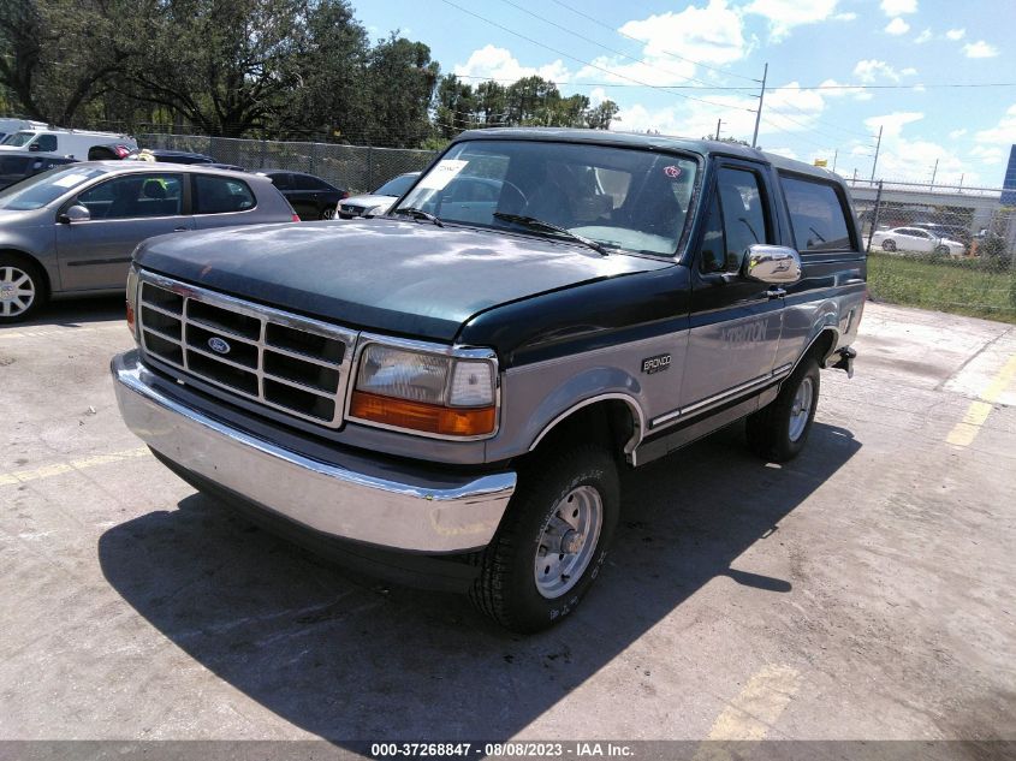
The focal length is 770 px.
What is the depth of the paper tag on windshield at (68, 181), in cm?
793.8
